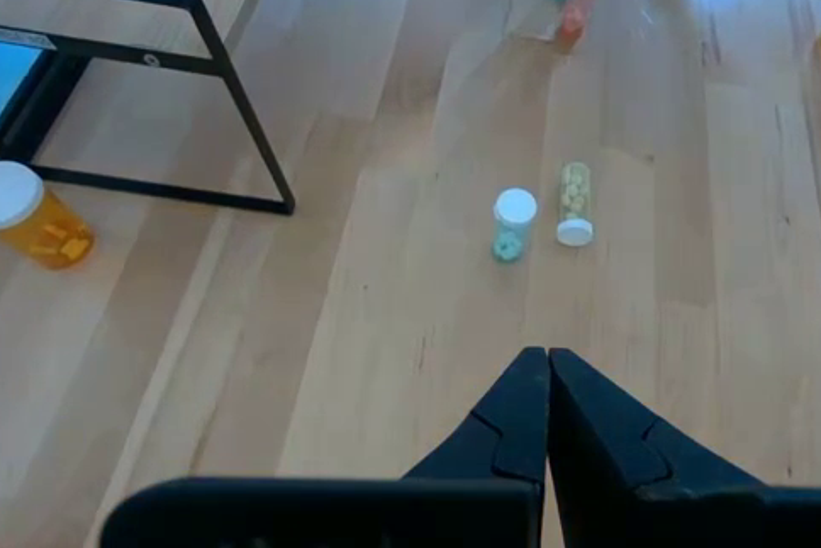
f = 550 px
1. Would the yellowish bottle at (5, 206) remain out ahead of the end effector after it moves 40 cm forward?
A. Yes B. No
B.
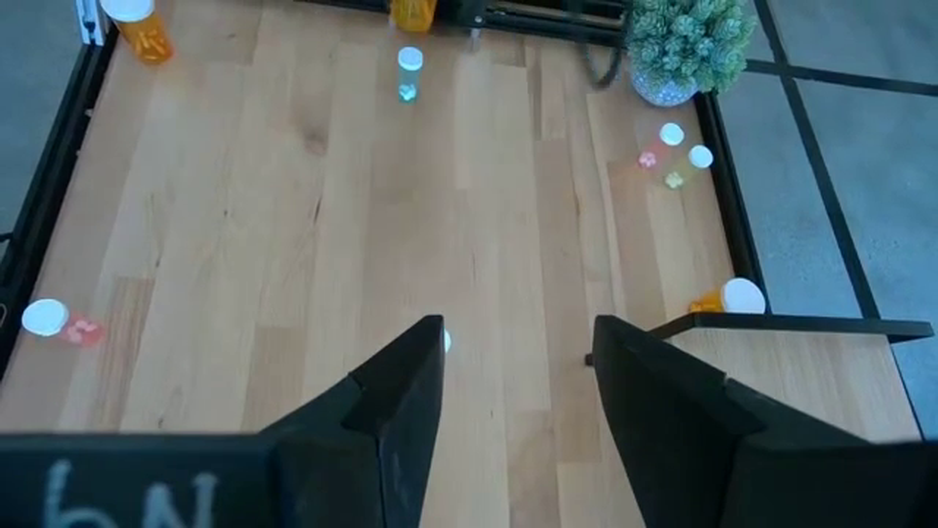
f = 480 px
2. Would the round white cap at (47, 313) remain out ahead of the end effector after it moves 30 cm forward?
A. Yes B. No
B.
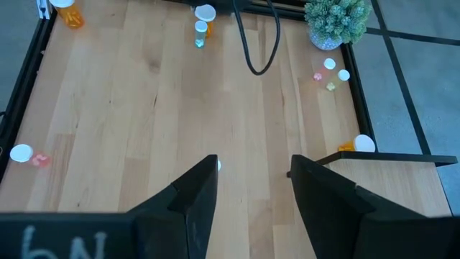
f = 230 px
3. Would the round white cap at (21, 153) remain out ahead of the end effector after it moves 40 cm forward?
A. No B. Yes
A.
